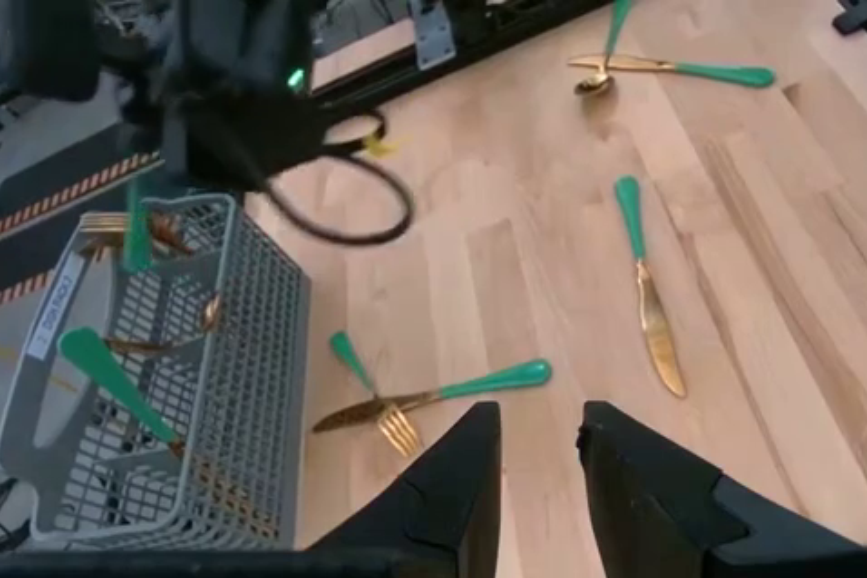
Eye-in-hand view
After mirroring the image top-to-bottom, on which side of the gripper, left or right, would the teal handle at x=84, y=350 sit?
left
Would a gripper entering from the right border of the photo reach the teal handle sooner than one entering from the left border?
no
